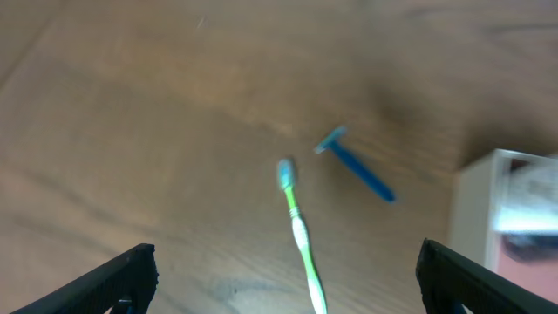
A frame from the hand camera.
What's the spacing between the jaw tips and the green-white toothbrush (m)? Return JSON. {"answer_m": 0.283}
